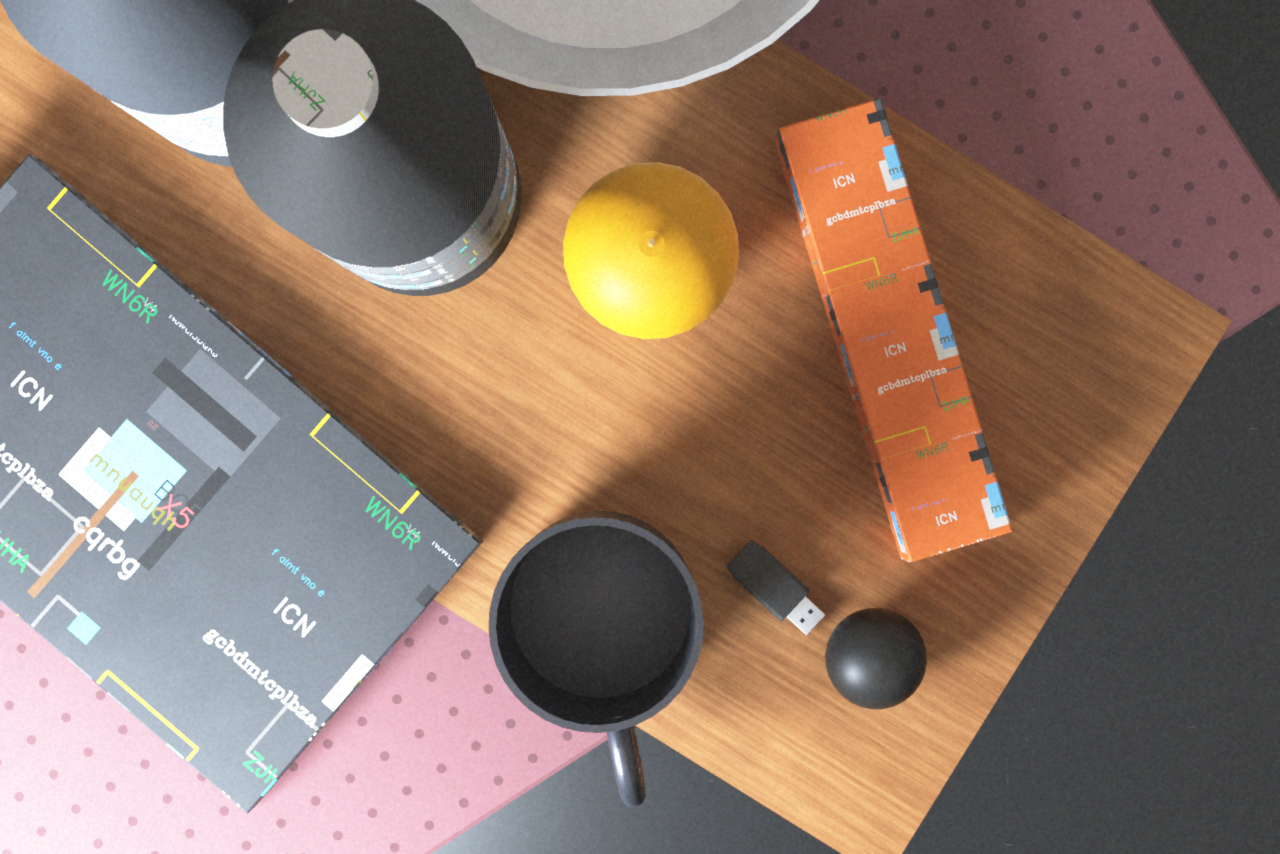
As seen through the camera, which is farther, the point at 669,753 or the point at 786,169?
the point at 669,753

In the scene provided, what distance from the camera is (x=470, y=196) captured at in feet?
2.618

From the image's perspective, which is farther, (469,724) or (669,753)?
(669,753)

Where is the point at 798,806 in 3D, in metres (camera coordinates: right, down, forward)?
(0.068, 0.164, 1.005)

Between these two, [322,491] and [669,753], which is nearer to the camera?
[322,491]

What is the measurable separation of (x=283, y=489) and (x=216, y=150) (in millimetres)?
145

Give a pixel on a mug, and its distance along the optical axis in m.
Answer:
[598, 630], 1.001 m

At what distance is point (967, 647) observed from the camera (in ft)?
3.298

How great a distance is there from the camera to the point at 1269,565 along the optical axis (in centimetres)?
163.7

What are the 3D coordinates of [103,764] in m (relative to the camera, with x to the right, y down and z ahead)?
(-0.232, 0.146, 1.005)

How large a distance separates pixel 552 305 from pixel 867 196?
0.474 ft

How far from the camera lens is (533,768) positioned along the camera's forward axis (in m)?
1.005

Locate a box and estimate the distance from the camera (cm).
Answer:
(891,331), 96.9 cm

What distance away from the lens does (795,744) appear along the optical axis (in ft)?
3.297

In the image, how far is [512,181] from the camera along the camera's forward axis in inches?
36.74

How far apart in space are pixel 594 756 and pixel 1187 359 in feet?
2.401

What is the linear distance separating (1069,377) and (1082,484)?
4.7 cm

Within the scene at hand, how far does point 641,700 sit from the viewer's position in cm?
94.8

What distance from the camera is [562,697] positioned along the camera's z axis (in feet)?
3.186
